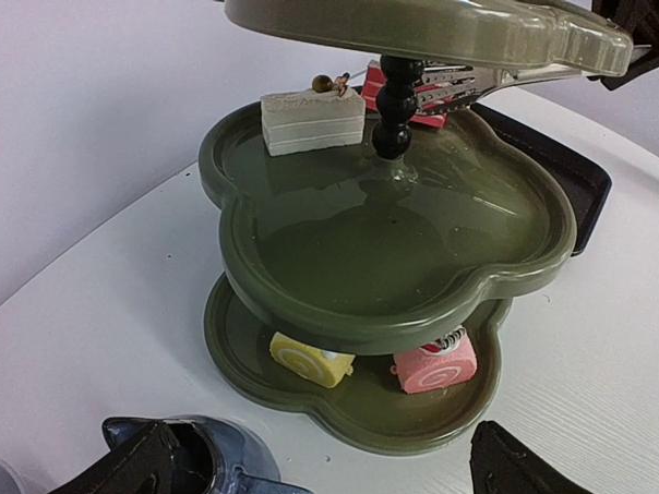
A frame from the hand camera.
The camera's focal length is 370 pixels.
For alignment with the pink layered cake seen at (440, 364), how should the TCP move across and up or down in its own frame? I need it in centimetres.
To line the gripper up with the pink layered cake seen at (440, 364) in its own frame, it should move 7.8 centimetres right and 8.0 centimetres down.
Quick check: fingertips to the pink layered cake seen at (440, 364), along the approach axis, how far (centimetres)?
The pink layered cake seen at (440, 364) is 12.1 centimetres ahead.
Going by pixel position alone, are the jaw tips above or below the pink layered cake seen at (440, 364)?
The jaw tips appear below the pink layered cake seen at (440, 364) in the frame.
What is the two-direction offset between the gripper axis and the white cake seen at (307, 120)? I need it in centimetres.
The in-plane displacement from the gripper axis to the white cake seen at (307, 120) amounts to 1.2 centimetres left and 6.7 centimetres up.
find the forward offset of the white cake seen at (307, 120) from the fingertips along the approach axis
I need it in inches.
That'd be 7.5 inches.
